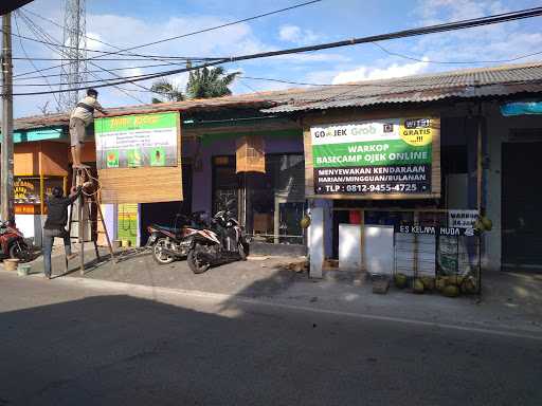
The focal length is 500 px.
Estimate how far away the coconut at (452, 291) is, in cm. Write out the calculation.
Opposite edges: (442, 290), (459, 290)
Physical size ≈ 27.6 cm
Apparent size = 459 − 442 = 17 px
Depth = focal length × physical size / apparent size = 500 × 27.6 / 17 = 811.8 cm
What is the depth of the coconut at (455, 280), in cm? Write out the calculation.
Opposite edges: (445, 279), (462, 280)
Physical size ≈ 27.2 cm
Apparent size = √((462 − 445)² + (280 − 279)²) = 17 px
Depth = focal length × physical size / apparent size = 500 × 27.2 / 17 = 800.0 cm
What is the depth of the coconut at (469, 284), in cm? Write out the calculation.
Opposite edges: (468, 277), (468, 294)
Physical size ≈ 27.2 cm
Apparent size = 294 − 277 = 17 px
Depth = focal length × physical size / apparent size = 500 × 27.2 / 17 = 800.0 cm
